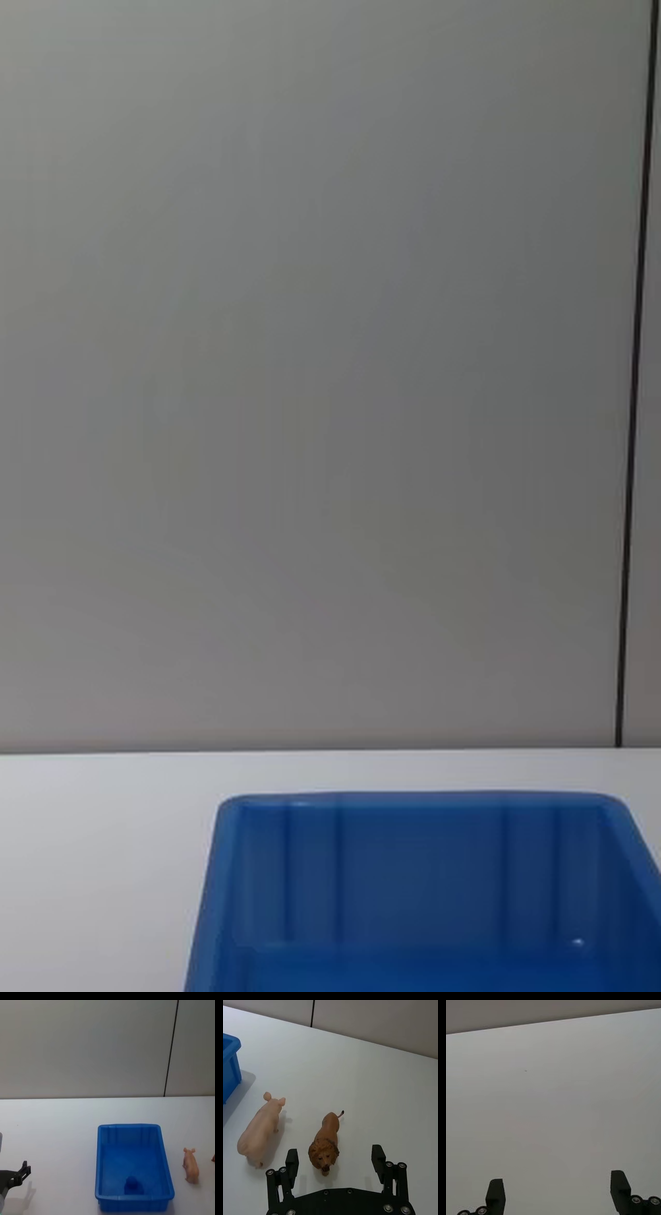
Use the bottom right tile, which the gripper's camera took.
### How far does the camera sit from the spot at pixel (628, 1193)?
Approximately 16.4 cm

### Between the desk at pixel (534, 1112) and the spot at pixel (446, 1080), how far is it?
Approximately 14.7 cm

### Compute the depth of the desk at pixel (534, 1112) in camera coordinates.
Approximately 32.1 cm

